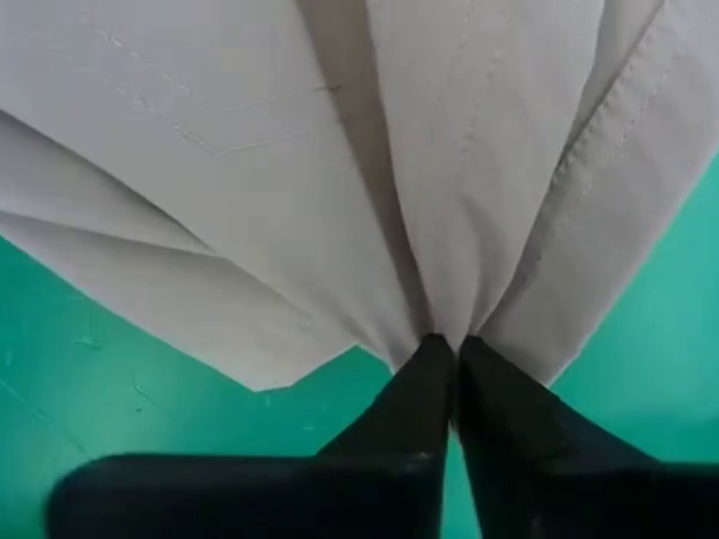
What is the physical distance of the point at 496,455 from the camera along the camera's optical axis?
69 millimetres

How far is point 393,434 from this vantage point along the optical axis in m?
0.063

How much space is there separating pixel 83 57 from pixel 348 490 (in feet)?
0.335

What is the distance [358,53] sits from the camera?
0.338 ft

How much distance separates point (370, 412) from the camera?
0.070 metres

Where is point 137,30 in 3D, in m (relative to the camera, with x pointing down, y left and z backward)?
(-0.047, 0.044, -0.099)

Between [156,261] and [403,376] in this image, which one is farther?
[156,261]

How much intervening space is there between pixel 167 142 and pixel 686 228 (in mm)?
135

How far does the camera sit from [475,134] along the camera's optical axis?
10.2 cm

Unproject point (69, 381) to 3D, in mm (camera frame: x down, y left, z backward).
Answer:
(29, 75, -130)

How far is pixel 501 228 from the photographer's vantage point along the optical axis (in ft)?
0.346

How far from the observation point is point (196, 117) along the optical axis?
104 mm

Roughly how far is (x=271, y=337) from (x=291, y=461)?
0.092 metres

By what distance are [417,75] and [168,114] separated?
5.2cm

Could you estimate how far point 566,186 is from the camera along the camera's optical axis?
0.109 m

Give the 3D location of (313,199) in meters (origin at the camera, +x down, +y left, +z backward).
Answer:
(-0.016, 0.010, -0.111)

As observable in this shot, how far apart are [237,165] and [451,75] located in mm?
49

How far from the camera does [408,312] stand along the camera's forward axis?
0.114m
